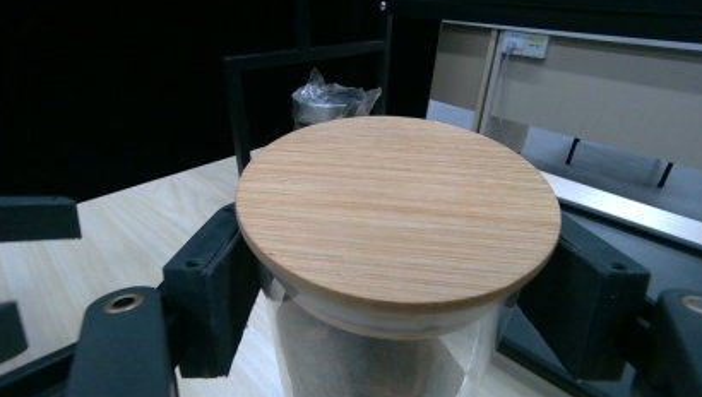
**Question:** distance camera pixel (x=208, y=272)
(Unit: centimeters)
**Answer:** Estimated at 6.4 cm.

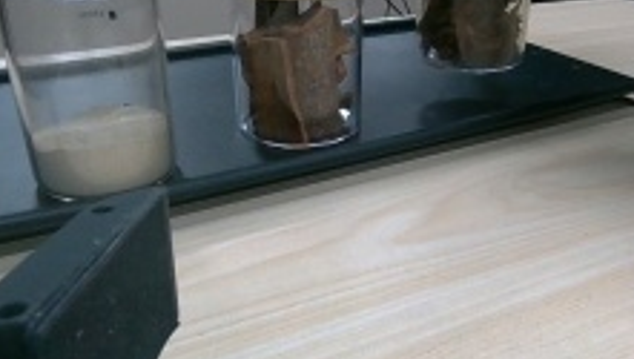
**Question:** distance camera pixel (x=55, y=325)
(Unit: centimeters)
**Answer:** Estimated at 6.9 cm.

